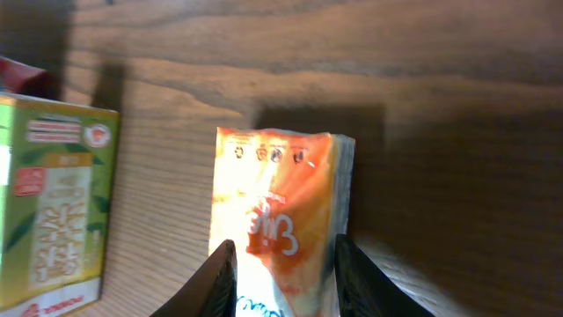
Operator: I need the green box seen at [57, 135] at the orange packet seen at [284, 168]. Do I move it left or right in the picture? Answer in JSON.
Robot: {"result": "right"}
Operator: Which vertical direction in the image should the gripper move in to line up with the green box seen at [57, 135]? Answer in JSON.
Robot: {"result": "up"}
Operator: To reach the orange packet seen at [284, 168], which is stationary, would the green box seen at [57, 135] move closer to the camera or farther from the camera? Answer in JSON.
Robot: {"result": "closer"}
